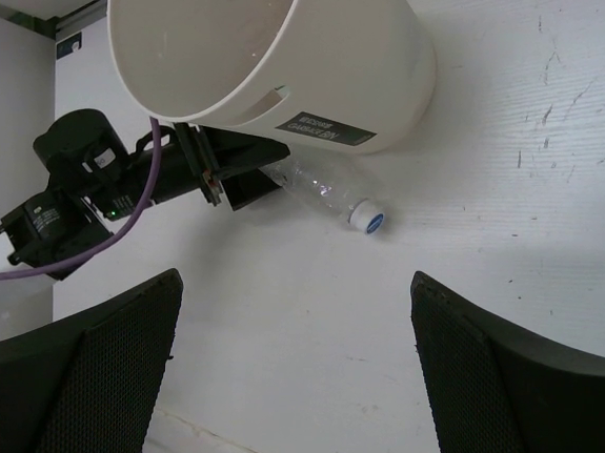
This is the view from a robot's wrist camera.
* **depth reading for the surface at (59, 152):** 38 centimetres
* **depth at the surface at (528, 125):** 37 centimetres
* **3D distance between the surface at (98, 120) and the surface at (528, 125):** 40 centimetres
